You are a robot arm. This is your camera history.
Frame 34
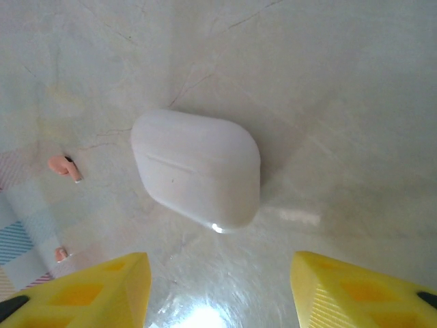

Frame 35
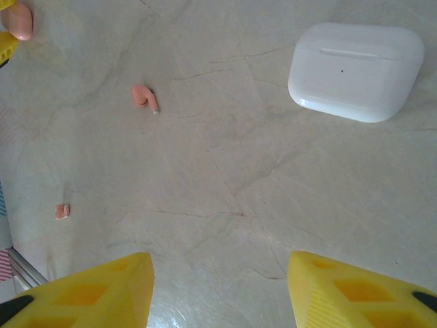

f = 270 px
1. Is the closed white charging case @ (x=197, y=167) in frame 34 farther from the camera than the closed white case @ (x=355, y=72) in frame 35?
no
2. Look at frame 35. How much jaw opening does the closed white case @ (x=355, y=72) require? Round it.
6 cm
